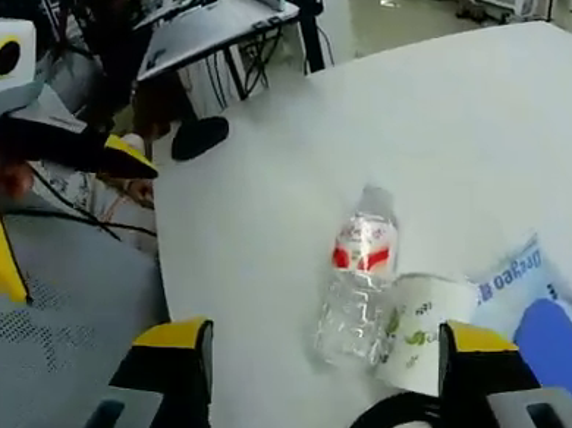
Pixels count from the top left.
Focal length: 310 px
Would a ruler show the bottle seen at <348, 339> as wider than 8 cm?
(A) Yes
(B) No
(B)
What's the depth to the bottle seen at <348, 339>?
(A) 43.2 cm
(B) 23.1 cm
(B)
